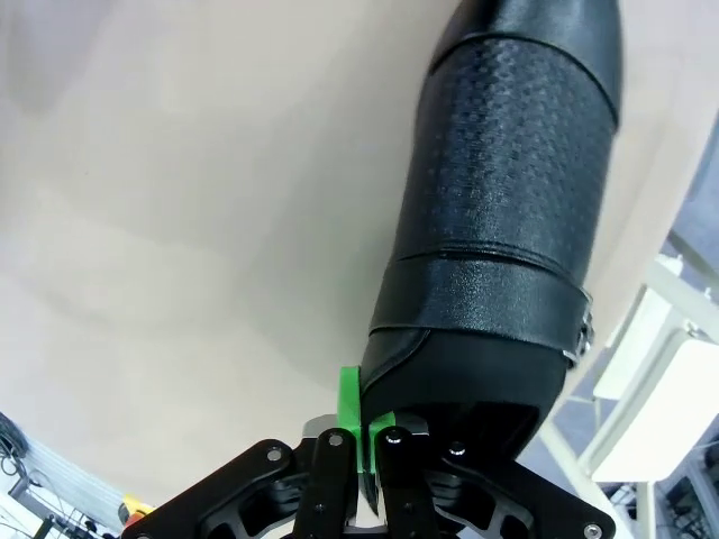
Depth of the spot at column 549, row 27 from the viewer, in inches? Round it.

~4 in

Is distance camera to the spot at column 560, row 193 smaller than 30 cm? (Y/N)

Y

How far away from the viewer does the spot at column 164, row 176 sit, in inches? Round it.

~8 in

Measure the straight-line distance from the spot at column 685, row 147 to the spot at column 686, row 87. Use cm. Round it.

~3 cm

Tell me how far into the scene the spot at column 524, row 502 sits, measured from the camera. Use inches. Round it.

~3 in

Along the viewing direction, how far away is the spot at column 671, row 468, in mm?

~541 mm

